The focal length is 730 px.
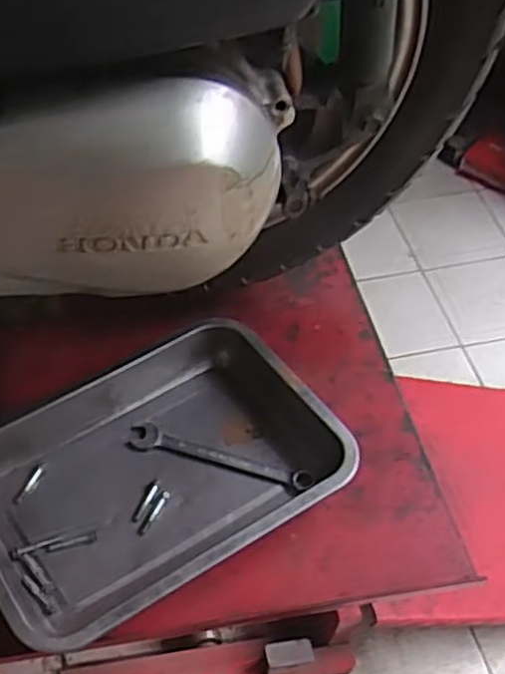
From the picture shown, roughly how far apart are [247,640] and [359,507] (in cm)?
45.6

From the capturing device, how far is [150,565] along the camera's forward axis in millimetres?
561

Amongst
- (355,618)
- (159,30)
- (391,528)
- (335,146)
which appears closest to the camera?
(159,30)

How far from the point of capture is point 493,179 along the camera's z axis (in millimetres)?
1827

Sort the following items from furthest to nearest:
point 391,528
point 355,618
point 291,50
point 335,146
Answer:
point 355,618
point 391,528
point 335,146
point 291,50

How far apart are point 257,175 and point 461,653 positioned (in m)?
0.89

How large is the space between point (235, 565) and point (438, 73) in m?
0.40

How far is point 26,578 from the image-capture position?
54.6 centimetres

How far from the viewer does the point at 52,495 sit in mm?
608

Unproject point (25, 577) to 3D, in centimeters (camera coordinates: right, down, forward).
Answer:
(-18.1, 19.2, 54.6)

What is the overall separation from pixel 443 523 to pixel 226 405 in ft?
0.71

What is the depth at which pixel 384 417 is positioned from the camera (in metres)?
0.69

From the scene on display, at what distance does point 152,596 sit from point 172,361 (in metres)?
0.25

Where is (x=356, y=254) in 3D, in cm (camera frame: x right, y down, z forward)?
(22.5, -16.7, 177.8)

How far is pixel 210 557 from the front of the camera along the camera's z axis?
53.3cm

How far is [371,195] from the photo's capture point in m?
0.68

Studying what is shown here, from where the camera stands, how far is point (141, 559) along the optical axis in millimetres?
569

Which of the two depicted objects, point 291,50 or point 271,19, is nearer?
point 271,19

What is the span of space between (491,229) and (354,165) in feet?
3.77

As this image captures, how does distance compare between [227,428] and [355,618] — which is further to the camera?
[355,618]

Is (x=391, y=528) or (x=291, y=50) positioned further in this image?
(x=391, y=528)

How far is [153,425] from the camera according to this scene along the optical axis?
65.8 cm

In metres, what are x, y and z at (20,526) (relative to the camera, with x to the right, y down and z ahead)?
(-0.197, 0.162, 0.588)
